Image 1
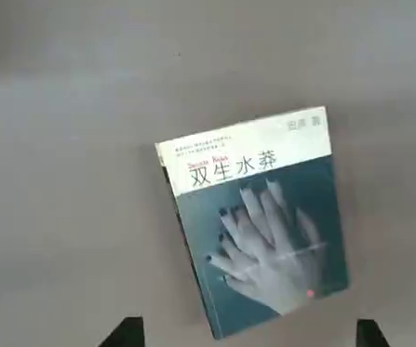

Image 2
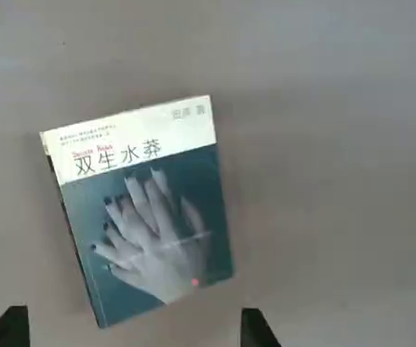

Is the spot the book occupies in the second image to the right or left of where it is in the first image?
Left.
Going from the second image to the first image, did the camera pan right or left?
Left.
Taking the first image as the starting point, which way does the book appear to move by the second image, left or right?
Left.
